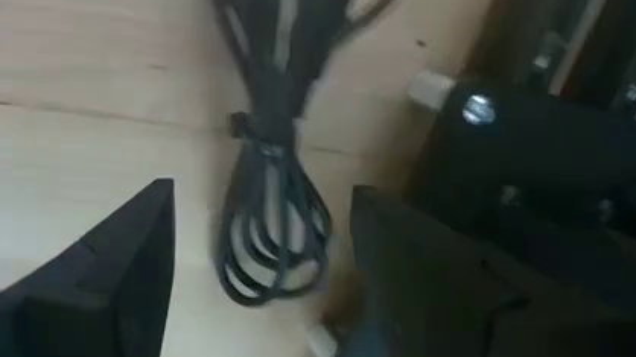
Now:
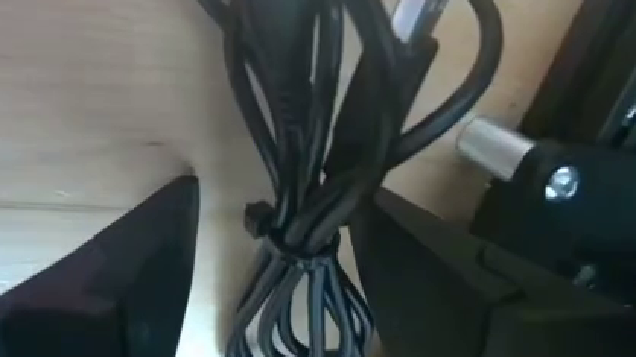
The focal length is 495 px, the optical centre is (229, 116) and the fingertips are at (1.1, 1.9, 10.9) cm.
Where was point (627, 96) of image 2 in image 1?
[536, 47]
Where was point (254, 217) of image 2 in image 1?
[234, 121]
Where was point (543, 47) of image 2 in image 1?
[473, 12]
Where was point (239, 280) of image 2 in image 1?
[223, 181]
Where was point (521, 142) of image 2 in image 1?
[449, 80]
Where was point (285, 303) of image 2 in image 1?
[258, 200]
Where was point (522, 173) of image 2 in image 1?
[449, 105]
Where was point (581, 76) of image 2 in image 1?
[504, 35]
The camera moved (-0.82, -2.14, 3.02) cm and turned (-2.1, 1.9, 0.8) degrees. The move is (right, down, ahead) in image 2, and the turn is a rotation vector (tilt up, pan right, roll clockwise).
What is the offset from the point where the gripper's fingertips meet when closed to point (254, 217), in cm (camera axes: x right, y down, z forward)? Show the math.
Same point in image 1: (234, 121)
Lens distortion: small
Corrected for the turn = (234, 121) rotated by (2.1, -1.9, -0.8) degrees = (218, 103)
Parallax in y = 103 - 217 = -114 px
Pixels from centre = 103 - 116 = -13 px
Depth = (focal length × move down - pixels from centre × move ahead) / parallax = (495 × (-2.14) - (-13) × 3.02) / (-114) = (-1059.3 - (-39.26)) / (-114) = -1020.04 / (-114) = 8.9 cm
Right of the camera = (x - centre x) × depth / focal length = (254 - 229) × 8.9 / 495 = 0.4 cm
Down from the camera = (y - centre y) × depth / focal length = (217 - 116) × 8.9 / 495 = 1.8 cm
From the fingertips = (right, down, depth) - fingertips = (0.4, 1.8, 8.9) - (1.1, 1.9, 10.9) = (-0.7, -0.1, -2.0) cm
Is that point where the fingertips would close? yes
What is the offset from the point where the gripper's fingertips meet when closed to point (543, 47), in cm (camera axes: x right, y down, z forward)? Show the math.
Same point in image 1: (473, 12)
Lens distortion: small
Corrected for the turn = (473, 12) rotated by (2.1, -1.9, -0.8) degrees = (453, -9)
Parallax in x = 453 - 543 = -90 px
Pixels from centre = 453 - 229 = 224 px
Depth = (focal length × move right - pixels from centre × move ahead) / parallax = (495 × (-0.82) - 224 × 3.02) / (-90) = (-405.9 - 676.48) / (-90) = -1082.38 / (-90) = 12.0 cm
Right of the camera = (x - centre x) × depth / focal length = (543 - 229) × 12.0 / 495 = 7.6 cm
Down from the camera = (y - centre y) × depth / focal length = (47 - 116) × 12.0 / 495 = -1.7 cm
From the fingertips = (right, down, depth) - fingertips = (7.6, -1.7, 12.0) - (1.1, 1.9, 10.9) = (6.5, -3.6, 1.1) cm
Is that point where the fingertips would close? no
